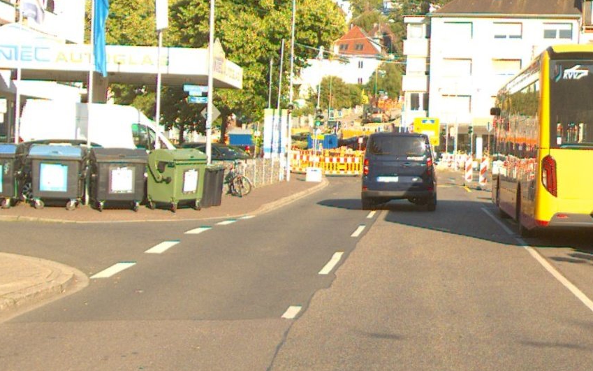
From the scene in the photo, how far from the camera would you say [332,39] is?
202 feet

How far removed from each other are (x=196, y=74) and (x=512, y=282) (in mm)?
24965

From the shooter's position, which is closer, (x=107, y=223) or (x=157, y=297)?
(x=157, y=297)

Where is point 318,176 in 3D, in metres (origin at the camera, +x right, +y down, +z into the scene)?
(1.07, -0.39, 52.67)

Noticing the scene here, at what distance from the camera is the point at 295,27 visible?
202ft

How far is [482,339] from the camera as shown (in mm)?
9567

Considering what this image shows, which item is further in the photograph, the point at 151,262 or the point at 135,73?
the point at 135,73

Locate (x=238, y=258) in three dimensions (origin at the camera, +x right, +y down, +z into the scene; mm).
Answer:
(-828, 1013, 16770)

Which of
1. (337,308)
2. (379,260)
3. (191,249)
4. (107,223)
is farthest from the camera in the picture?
(107,223)

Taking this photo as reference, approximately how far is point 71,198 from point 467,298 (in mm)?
17144

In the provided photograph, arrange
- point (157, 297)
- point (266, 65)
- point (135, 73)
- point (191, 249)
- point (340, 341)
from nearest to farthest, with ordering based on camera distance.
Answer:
point (340, 341) < point (157, 297) < point (191, 249) < point (135, 73) < point (266, 65)

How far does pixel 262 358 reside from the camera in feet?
28.4

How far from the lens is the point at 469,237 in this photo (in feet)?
67.1

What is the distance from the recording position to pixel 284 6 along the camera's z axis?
62492 millimetres

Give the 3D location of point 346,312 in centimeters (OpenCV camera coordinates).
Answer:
(49, 120, 1124)

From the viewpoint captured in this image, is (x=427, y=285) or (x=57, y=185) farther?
(x=57, y=185)

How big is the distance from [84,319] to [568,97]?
9.67 metres

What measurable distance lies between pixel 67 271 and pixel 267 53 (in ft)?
154

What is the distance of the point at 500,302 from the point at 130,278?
201 inches

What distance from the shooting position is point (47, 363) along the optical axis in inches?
342

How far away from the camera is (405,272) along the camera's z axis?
585 inches

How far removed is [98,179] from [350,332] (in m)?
18.7

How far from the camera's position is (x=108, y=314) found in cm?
1134
